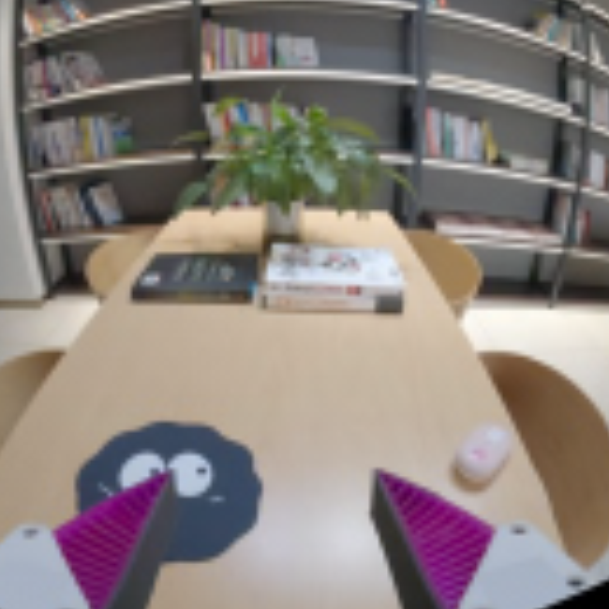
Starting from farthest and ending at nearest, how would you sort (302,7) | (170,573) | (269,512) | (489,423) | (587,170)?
(587,170) → (302,7) → (489,423) → (269,512) → (170,573)

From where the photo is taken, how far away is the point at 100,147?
1983mm

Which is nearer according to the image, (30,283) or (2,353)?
(2,353)

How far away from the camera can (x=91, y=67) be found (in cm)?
179.2

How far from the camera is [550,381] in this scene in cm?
63.8

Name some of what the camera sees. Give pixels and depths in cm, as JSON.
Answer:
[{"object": "potted plant", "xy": [297, 152], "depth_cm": 78.2}, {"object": "light wooden table", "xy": [283, 395], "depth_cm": 55.9}, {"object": "small pale pink mouse", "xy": [480, 461], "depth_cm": 41.7}]

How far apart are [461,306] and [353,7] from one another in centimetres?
177.6

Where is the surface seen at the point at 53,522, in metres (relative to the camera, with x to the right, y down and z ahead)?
(-0.271, 0.241, 0.341)

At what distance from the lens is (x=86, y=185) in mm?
2207

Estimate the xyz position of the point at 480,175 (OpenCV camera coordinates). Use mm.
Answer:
(1112, -805, 2314)

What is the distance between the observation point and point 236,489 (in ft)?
1.349

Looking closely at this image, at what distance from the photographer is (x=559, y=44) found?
1.618 metres

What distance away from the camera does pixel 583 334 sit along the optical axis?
214.6 centimetres

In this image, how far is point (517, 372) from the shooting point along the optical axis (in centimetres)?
69.4

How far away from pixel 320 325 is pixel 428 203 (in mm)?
1952

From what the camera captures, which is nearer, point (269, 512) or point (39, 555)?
point (39, 555)

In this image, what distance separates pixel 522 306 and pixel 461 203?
2.538 ft

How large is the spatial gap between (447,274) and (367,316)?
53.9cm
